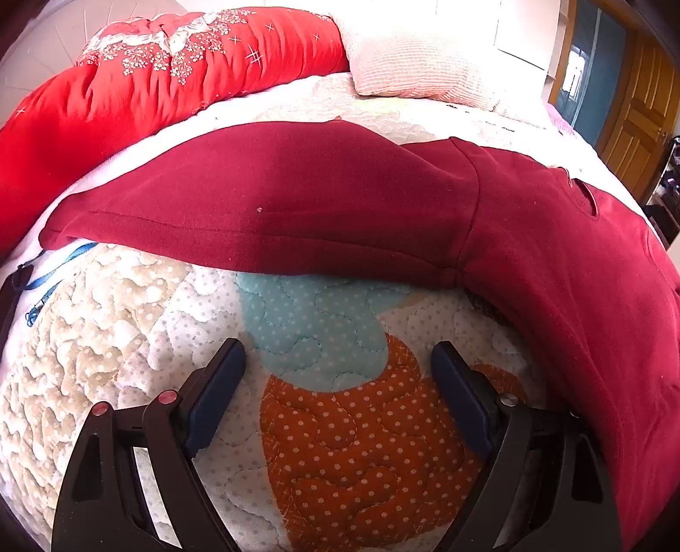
What distance is there between the surface at column 224, row 436 and the quilt near column 333, row 427? -> 1.7 inches or so.
What distance is there between the surface at column 129, row 135 and the surface at column 141, row 220? -> 9.1 inches or so.
What distance is there between the surface at column 340, row 434 and the surface at column 454, row 287? -> 3.5 inches or so.
